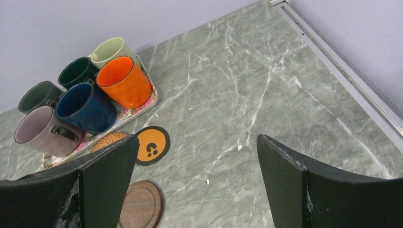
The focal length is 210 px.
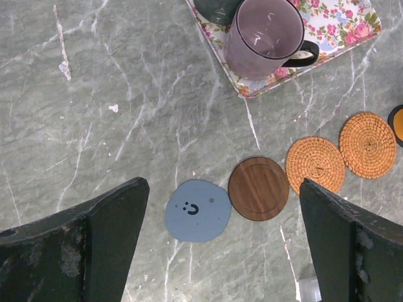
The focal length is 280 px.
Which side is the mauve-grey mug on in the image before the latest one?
left
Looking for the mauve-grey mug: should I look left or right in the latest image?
right
